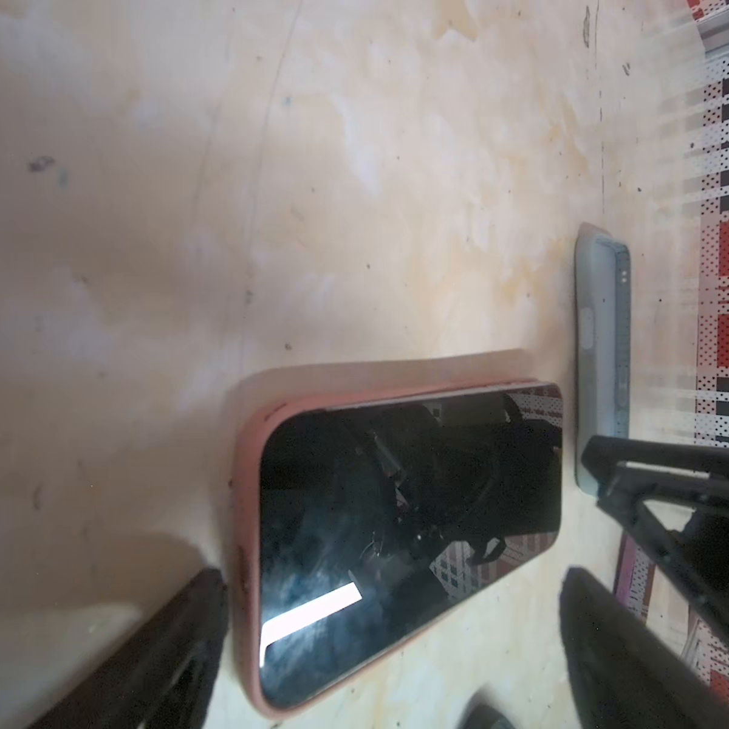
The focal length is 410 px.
Tell me whether the phone at pixel (405, 518) is left or right of the pink case at pixel (247, 505) in the image. Answer: right
For the gripper to avoid the pink case at pixel (247, 505), is the correct image-space direction down or up? Answer: down
Would a 1.8 centimetres forward shift leave the gripper's fingertips short of the phone at pixel (405, 518)? Answer: yep
